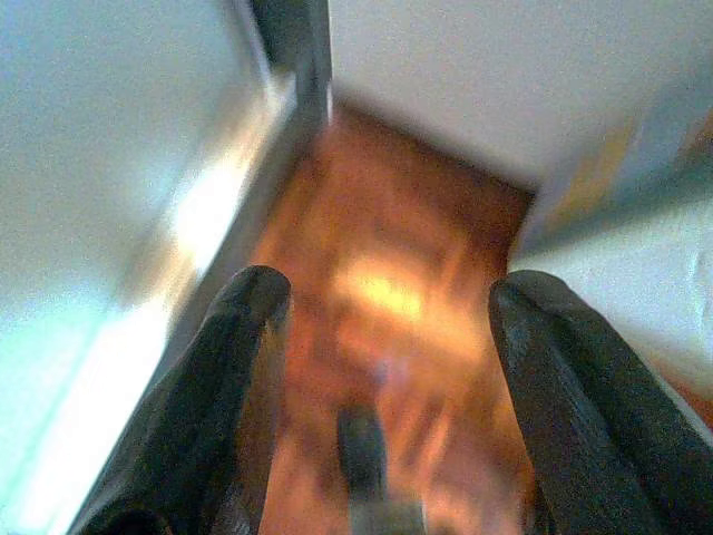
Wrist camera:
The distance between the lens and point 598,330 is 7.2 cm.
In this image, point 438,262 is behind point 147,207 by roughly 19.4 cm.
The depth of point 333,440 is 67.8 cm.
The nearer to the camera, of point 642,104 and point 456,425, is point 642,104.
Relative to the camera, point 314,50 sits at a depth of 55.5 cm.
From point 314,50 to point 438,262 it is 35.3 cm.
